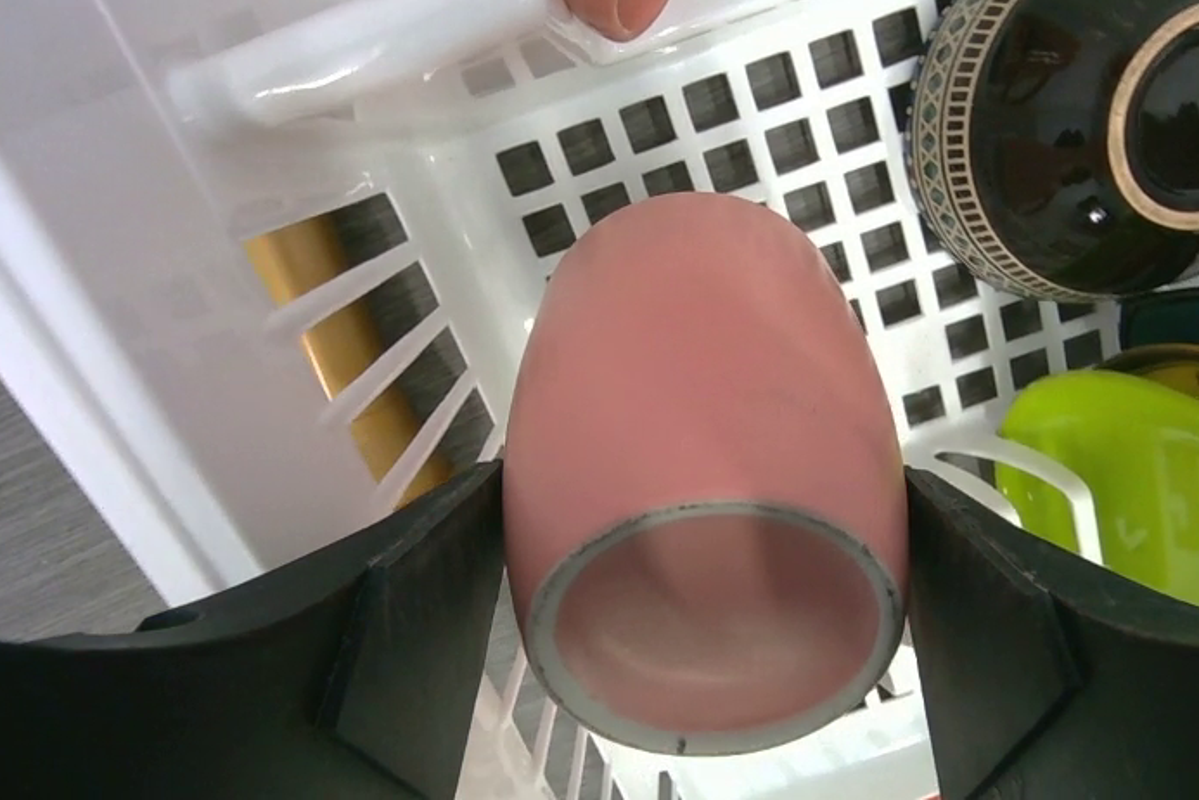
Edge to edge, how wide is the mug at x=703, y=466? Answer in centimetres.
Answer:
6.5 centimetres.
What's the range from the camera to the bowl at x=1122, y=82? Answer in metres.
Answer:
0.174 metres.
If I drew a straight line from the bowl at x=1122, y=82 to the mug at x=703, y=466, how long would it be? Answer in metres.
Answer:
0.145 metres.
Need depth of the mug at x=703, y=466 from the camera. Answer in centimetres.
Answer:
10.5 centimetres.
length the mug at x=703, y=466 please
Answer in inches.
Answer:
4.3 inches.
